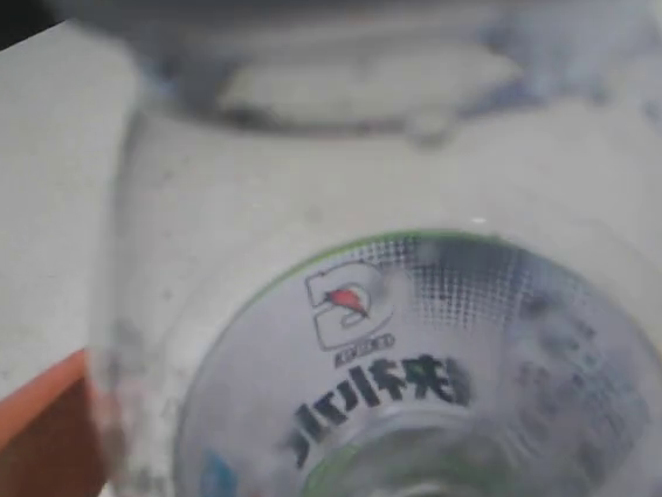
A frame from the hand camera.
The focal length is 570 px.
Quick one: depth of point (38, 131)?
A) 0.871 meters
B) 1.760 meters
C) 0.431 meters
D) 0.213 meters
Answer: C)
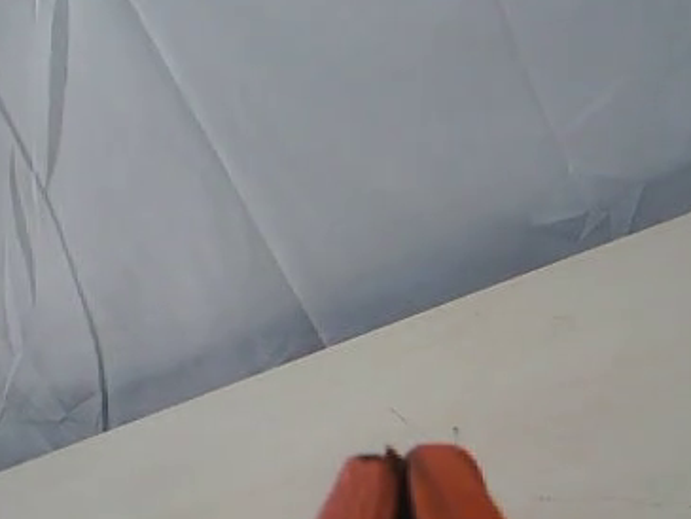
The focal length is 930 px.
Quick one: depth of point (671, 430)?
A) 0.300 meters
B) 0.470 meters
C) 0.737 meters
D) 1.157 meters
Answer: B)
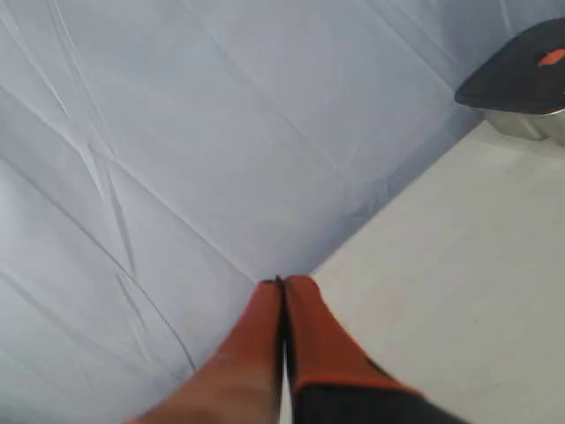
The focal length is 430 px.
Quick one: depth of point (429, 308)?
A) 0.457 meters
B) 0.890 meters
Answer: A)
